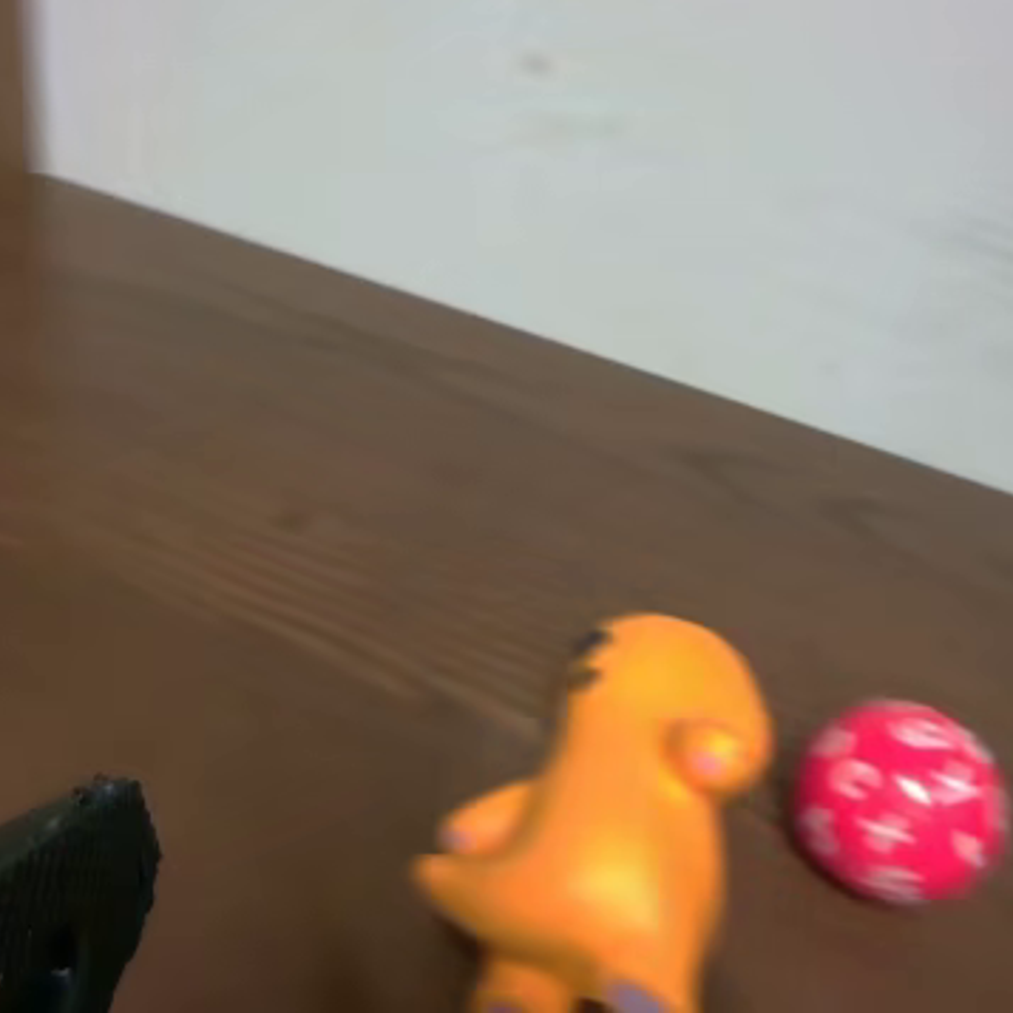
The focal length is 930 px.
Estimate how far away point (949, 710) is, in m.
0.400
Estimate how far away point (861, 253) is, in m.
0.552
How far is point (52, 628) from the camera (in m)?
0.322
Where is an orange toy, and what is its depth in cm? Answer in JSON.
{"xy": [577, 875], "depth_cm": 21.9}
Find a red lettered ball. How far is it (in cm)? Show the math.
Position in the image: (898, 795)
Opposite edges: (802, 779), (1006, 827)
Size in pixels = √((1006 - 802)² + (827 - 779)²) = 210 px
Real size ≈ 6.4 cm
Distance = focal length × real size / size in pixels = 930 × 6.4 / 210 = 28.3 cm
